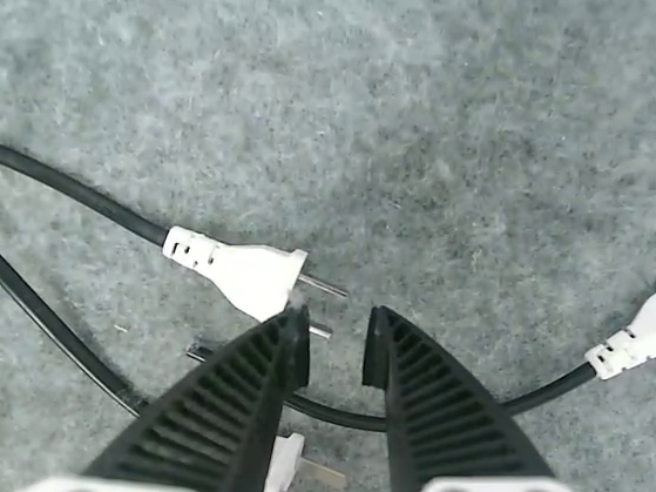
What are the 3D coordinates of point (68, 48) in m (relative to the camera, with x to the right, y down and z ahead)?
(-0.075, -0.057, 0.154)

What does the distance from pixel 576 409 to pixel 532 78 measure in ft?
0.335

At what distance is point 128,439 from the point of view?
9.0cm

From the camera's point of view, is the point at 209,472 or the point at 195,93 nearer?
the point at 209,472

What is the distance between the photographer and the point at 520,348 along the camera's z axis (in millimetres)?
164

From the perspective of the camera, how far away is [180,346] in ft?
0.537

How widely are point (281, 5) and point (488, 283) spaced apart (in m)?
0.102

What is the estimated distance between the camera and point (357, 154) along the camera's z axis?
0.158 metres

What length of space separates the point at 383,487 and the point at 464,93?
0.404 ft

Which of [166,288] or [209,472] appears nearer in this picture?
[209,472]

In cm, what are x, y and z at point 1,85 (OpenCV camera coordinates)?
(-9.4, -4.7, 15.5)

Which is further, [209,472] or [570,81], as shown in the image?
[570,81]

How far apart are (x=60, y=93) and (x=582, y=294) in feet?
0.545

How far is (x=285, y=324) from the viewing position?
0.122 meters

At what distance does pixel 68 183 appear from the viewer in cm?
15.7

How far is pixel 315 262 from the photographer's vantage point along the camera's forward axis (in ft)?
0.528

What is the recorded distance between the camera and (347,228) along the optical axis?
16.0 centimetres

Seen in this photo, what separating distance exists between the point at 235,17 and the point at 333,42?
29 mm

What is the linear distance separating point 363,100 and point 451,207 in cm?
4.1

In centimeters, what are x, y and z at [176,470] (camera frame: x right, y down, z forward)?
(-2.4, 3.5, 8.4)

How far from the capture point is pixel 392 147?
0.157m
